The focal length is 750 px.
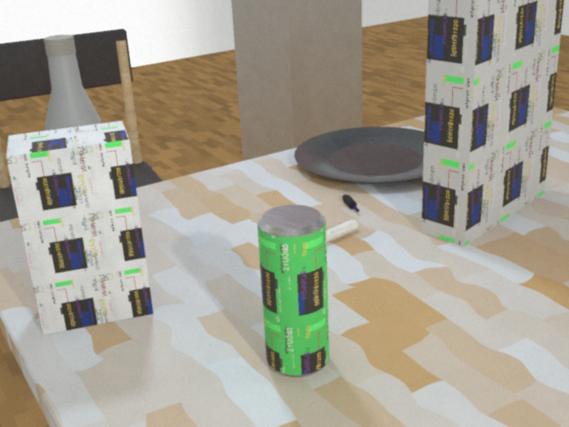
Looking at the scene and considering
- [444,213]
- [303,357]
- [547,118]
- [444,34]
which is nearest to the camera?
[303,357]

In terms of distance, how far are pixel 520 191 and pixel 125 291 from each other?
46.9 centimetres

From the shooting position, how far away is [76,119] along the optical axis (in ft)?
2.613

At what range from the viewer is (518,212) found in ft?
2.899

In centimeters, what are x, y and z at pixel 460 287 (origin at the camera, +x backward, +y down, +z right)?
(-73.2, 7.2, 17.1)

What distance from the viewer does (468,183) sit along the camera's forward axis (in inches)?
30.70

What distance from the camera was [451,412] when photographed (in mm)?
566

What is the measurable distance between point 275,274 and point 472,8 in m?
0.332

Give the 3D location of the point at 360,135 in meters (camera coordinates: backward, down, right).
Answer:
(-1.132, -0.117, 0.114)

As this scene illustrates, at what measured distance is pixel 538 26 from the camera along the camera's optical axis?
806mm

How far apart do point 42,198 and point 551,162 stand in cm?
69.0

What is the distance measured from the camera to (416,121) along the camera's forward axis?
1.217 metres

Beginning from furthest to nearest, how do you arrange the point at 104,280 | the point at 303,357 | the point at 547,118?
the point at 547,118, the point at 104,280, the point at 303,357

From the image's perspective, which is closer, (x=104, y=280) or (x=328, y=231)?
(x=104, y=280)

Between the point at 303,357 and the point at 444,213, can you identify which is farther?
the point at 444,213

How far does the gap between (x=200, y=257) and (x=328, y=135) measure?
0.391 m

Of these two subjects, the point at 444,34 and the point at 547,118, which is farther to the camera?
the point at 547,118

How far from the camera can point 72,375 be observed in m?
0.630

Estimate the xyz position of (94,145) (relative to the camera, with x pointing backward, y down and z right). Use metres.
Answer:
(-0.634, -0.058, -0.161)

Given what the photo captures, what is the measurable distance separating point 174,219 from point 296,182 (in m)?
0.180

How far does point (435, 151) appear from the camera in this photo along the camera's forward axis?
0.794 metres

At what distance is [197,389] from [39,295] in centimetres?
17.7

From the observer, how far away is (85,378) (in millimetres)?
625
